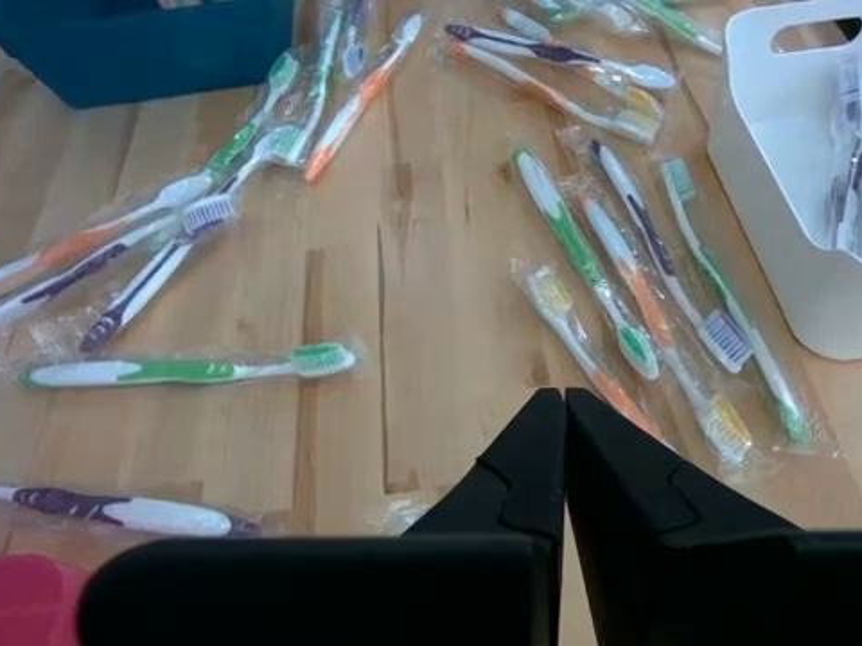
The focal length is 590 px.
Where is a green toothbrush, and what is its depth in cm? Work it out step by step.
Position in the image: (324, 359)
Endpoints: (22, 383), (355, 358)
Apparent size = √((355 - 22)² + (383 - 358)²) = 334 px
Real size ≈ 18.2 cm
Depth = focal length · real size / apparent size = 590 · 18.2 / 334 = 32.1 cm
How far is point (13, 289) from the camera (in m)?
0.338
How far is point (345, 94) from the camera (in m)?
0.418
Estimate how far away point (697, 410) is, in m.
0.284
